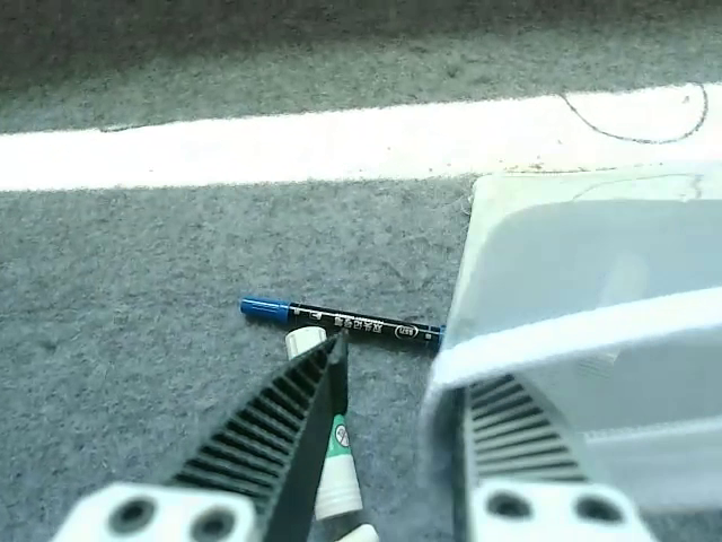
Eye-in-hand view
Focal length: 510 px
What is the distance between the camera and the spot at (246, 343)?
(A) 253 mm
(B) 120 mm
A

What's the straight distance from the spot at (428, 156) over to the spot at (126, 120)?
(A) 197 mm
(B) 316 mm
A

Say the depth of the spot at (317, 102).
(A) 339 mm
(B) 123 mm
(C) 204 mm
A

